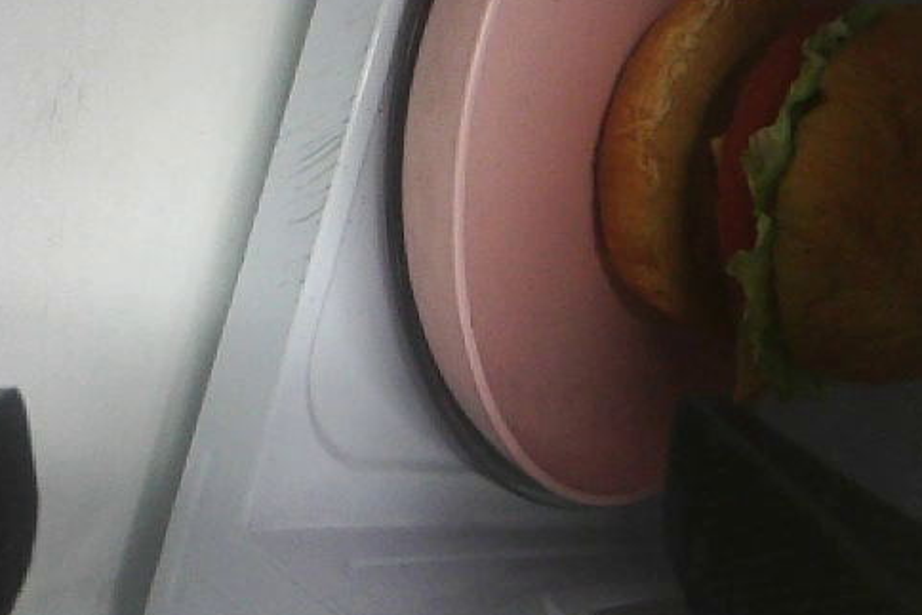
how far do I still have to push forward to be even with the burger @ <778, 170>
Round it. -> About 13cm along the axis.
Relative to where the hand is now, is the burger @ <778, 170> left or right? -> For the burger @ <778, 170>, it's right.
